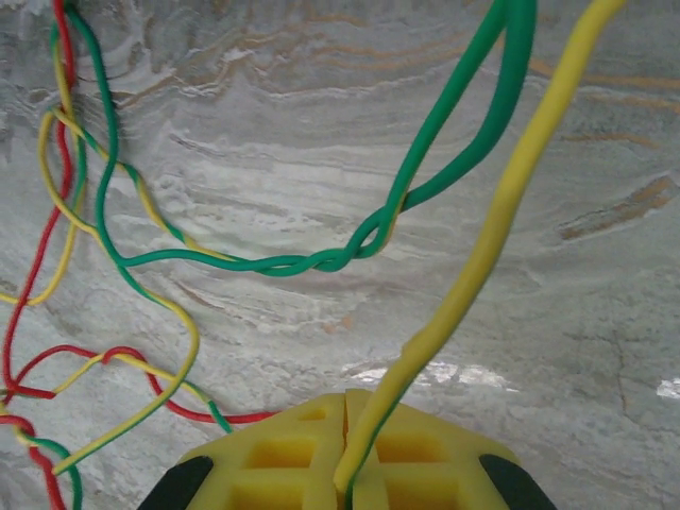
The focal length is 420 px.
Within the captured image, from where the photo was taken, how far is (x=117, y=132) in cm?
16.1

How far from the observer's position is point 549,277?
0.101 m

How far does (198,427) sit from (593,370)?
148 mm

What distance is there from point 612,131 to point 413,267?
0.056 m

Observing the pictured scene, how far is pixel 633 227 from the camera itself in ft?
0.300

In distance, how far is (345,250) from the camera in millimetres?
124

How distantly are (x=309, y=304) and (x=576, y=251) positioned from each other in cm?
7.8

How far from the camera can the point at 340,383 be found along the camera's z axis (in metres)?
0.135

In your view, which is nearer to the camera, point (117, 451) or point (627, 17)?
point (627, 17)

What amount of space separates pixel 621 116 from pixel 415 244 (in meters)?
0.055

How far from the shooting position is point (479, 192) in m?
0.105

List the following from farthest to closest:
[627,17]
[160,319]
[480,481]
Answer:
[160,319] > [627,17] > [480,481]

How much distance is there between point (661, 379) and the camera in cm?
9.4

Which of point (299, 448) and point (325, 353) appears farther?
point (325, 353)

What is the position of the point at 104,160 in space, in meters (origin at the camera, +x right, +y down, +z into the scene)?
(-0.096, -0.039, 0.168)

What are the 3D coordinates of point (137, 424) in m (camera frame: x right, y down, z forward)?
(-0.094, 0.078, 0.190)

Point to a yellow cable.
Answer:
(483,244)

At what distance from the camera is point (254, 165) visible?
0.134m
